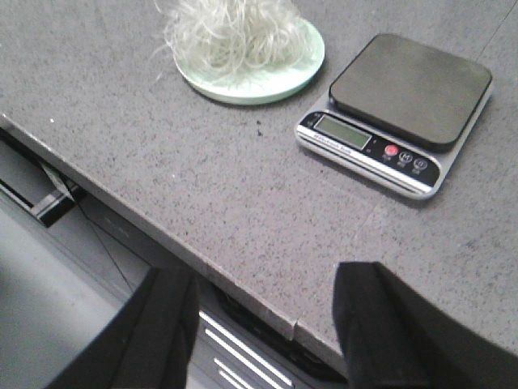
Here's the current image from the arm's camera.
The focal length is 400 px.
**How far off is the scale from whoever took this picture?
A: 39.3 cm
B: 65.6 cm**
A

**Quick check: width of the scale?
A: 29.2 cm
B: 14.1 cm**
B

